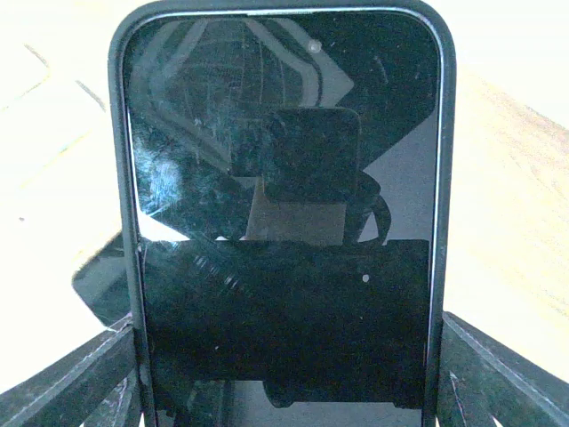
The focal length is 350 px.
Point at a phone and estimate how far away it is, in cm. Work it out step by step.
Pixel: (283, 128)
Edge pixels: (122, 213), (447, 213)
Size in the image = 447 - 122 = 325 px
Physical size ≈ 7.5 cm
Depth = focal length * physical size / size in the image = 350 * 7.5 / 325 = 8.1 cm
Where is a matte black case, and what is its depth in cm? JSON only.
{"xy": [437, 28], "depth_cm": 7.3}
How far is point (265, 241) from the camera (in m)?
0.081
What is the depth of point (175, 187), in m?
0.079
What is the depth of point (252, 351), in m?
0.086
